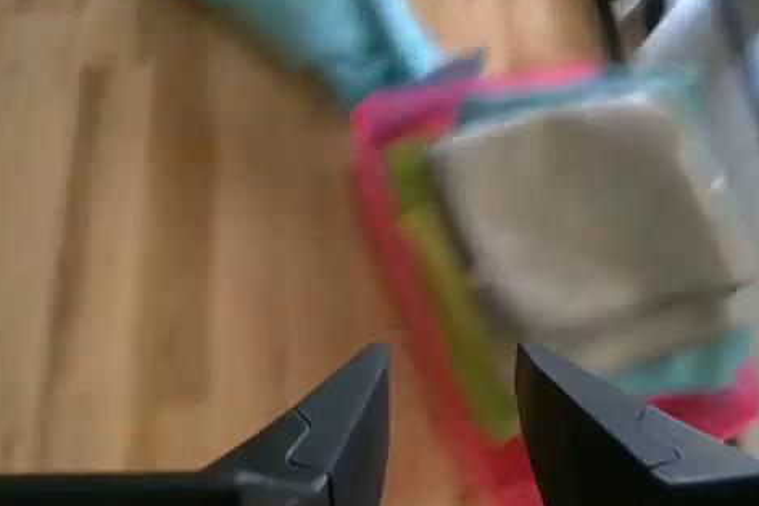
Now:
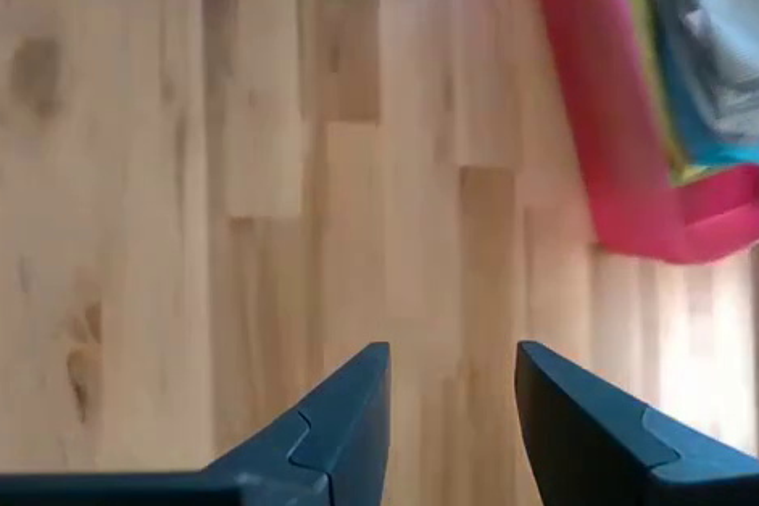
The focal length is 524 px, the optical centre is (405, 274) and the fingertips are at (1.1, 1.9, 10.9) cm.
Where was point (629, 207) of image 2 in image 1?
[474, 461]
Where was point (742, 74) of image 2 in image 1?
[546, 325]
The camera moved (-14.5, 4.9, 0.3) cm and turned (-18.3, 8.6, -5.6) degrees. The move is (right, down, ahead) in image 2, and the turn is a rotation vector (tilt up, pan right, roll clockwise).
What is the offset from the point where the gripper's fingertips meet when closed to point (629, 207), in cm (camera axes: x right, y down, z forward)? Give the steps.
Match in image 1: (474, 461)
Lens distortion: small
With the camera's turn undone = (474, 461) rotated by (18.3, -8.6, 5.6) degrees = (383, 287)
Shift in x = 383 - 629 = -246 px
Pixels from centre = 383 - 405 = -22 px
Depth = (focal length · move right - pixels from centre · move ahead) / shift = (524 · (-14.5) - (-22) · 0.3) / (-246) = (-7598 - (-6.6)) / (-246) = -7591.4 / (-246) = 30.9 cm
Right of the camera = (x - centre x) · depth / focal length = (629 - 405) · 30.9 / 524 = 13.2 cm
Down from the camera = (y - centre y) · depth / focal length = (207 - 274) · 30.9 / 524 = -4.0 cm
From the fingertips = (right, down, depth) - fingertips = (13.2, -4.0, 30.9) - (1.1, 1.9, 10.9) = (12.1, -5.9, 20.0) cm
Between the fingers? no
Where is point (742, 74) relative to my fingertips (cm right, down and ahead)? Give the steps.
Match in image 1: (546, 325)
Lens distortion: small
With the camera's turn undone = (546, 325) rotated by (18.3, -8.6, 5.6) degrees = (468, 166)
Shift in x = 468 - 742 = -274 px
Pixels from centre = 468 - 405 = 63 px
Depth = (focal length · move right - pixels from centre · move ahead) / shift = (524 · (-14.5) - 63 · 0.3) / (-274) = (-7598 - 18.9) / (-274) = -7616.9 / (-274) = 27.8 cm
Right of the camera ≈ 18.1 cm
Down from the camera ≈ -10.7 cm
From the fingertips = (right, down, depth) - fingertips = (18.1, -10.7, 27.8) - (1.1, 1.9, 10.9) = (17.0, -12.6, 16.9) cm
Between the fingers? no
